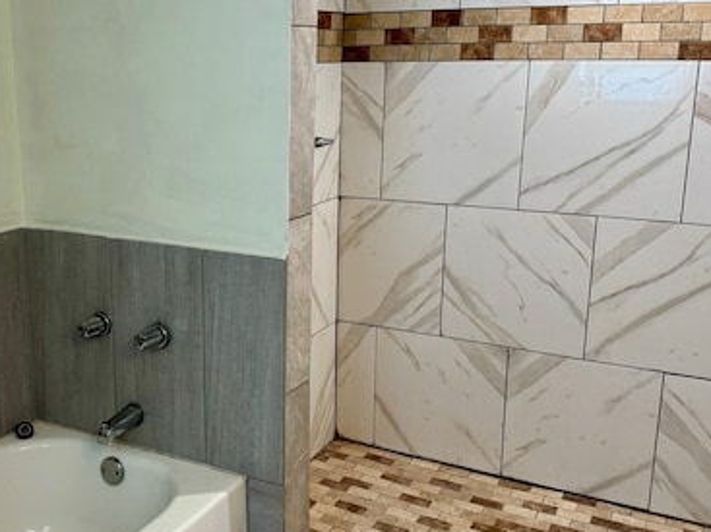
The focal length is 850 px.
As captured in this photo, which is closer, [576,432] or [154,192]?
[154,192]

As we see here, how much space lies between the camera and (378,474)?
301cm

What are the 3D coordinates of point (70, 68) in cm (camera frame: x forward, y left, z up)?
(229, 79, 55)

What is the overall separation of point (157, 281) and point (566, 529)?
4.86ft

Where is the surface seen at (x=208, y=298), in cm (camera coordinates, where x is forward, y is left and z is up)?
(225, 39, -9)

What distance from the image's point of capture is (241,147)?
7.06 ft

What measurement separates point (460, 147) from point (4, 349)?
158 cm

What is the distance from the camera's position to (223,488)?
2.24 metres

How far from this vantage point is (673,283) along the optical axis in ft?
8.92

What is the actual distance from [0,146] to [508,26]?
62.7 inches

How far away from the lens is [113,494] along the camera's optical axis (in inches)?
94.7

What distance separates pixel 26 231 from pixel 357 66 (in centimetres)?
125

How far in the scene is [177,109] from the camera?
219cm

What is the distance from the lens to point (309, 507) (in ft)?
8.29

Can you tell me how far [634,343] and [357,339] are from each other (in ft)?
3.07

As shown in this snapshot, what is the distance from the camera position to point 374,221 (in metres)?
3.05

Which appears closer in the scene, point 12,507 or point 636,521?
point 12,507

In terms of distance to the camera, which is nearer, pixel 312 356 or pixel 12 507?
pixel 12 507

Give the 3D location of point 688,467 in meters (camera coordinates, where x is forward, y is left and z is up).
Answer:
(2.80, -1.02, -0.63)

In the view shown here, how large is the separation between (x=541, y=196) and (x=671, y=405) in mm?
760

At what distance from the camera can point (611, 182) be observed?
273cm
